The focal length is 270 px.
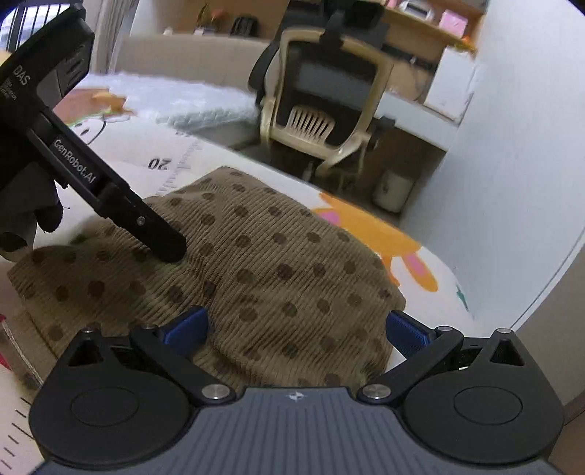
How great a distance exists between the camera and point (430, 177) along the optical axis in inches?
57.16

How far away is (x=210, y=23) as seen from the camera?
1301mm

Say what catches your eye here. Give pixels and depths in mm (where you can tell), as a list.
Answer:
- office chair (322, 110): 1021 mm
- small bin (393, 190): 1805 mm
- bed (190, 102)

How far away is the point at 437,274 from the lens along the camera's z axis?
1.087 ft

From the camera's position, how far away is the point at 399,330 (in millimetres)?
110

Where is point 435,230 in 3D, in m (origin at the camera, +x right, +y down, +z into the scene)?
(0.624, -0.087, 1.111)

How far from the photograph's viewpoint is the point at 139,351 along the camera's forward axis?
72 millimetres

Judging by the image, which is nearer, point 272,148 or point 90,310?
point 90,310

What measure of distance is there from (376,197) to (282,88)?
43.64 inches

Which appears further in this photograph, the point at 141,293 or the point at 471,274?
the point at 471,274

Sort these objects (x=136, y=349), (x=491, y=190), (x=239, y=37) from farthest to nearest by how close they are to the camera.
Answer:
(x=239, y=37), (x=491, y=190), (x=136, y=349)

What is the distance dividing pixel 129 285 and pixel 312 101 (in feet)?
3.604

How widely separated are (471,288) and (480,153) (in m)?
0.577

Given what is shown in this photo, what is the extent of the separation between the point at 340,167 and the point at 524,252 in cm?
78.5

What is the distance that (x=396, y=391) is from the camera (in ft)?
0.190

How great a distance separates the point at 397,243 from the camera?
352mm

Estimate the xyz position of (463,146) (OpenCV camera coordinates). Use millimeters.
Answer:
(796, -488, 1052)

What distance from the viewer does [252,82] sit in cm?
100.5
